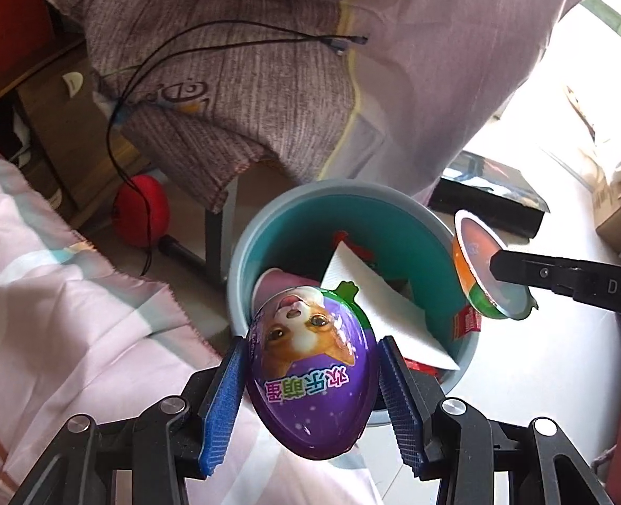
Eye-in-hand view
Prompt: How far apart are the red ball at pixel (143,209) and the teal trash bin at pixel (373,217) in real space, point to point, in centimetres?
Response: approx. 49.7cm

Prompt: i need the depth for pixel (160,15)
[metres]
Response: approx. 0.333m

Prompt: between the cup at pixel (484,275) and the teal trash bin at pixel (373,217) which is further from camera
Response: the teal trash bin

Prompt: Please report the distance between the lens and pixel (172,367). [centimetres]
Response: approx. 16.5cm

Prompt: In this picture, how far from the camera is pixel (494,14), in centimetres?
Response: approx. 31.7cm

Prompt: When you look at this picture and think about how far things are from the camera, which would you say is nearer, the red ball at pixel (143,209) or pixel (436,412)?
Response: pixel (436,412)

